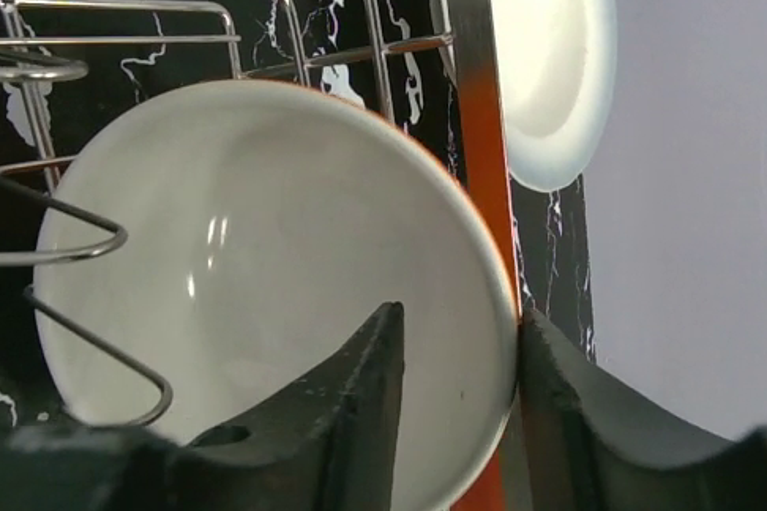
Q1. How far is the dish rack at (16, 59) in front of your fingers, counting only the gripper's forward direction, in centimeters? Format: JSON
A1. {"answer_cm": 6.7}

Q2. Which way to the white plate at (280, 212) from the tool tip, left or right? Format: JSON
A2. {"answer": "left"}

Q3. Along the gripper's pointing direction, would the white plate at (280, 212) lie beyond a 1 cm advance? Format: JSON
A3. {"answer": true}

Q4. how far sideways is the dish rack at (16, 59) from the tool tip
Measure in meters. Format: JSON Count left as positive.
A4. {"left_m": 0.123}

